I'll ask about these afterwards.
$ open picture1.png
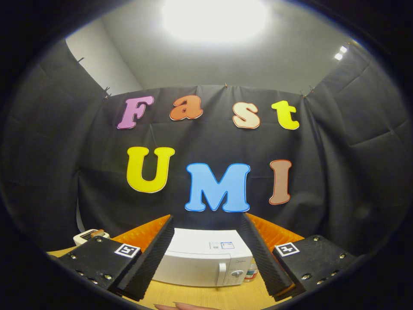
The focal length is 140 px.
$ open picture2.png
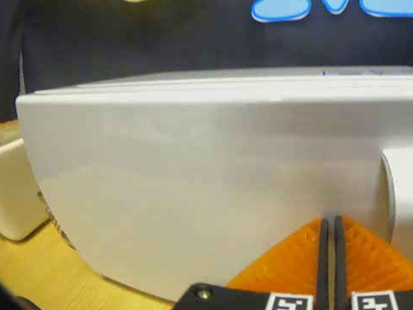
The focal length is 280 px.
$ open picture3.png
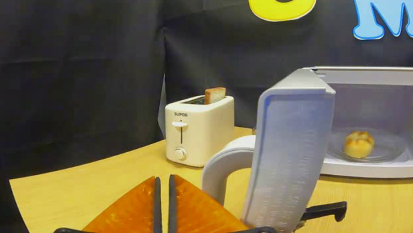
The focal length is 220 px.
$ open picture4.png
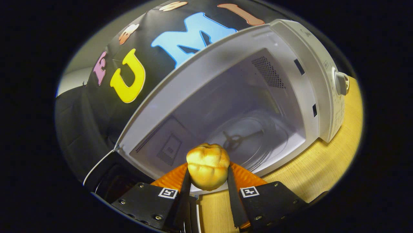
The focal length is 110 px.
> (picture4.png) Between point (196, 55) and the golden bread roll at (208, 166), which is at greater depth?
the golden bread roll at (208, 166)
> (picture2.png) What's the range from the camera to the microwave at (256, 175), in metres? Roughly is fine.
0.14m
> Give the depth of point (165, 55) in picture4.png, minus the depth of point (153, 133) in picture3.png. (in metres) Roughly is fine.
-0.65m
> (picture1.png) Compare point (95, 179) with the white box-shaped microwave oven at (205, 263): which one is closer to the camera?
the white box-shaped microwave oven at (205, 263)
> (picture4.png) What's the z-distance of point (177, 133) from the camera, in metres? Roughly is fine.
0.34m
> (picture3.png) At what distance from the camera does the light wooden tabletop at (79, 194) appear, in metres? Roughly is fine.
0.38m
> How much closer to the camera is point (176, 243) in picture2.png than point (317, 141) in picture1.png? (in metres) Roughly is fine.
0.55m
